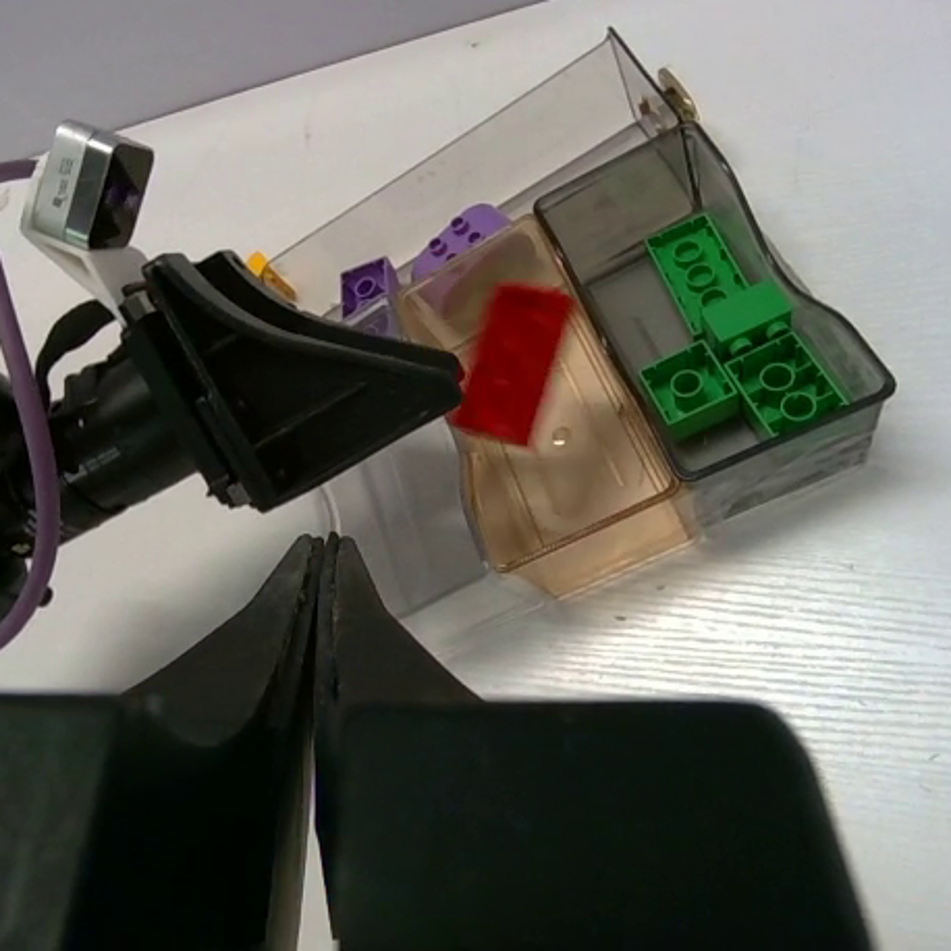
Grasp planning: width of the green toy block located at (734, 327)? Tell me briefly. Close to 0.024 m.
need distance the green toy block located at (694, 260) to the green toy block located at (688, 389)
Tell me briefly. Roughly 0.070 m.
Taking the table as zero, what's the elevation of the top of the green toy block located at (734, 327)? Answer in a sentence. Its top is 0.037 m up.
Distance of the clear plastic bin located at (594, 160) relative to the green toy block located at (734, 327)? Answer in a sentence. My estimate is 0.163 m.
